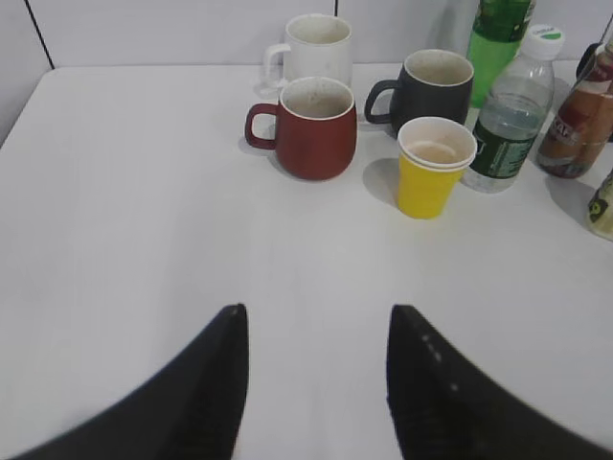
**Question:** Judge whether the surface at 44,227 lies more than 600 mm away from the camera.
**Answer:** No.

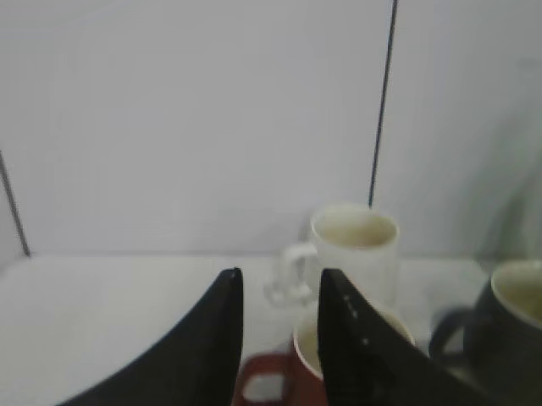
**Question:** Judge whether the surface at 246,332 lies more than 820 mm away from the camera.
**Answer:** No.

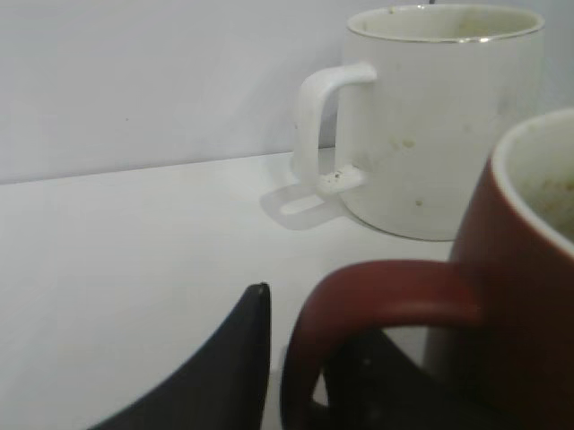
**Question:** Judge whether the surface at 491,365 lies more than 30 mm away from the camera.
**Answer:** Yes.

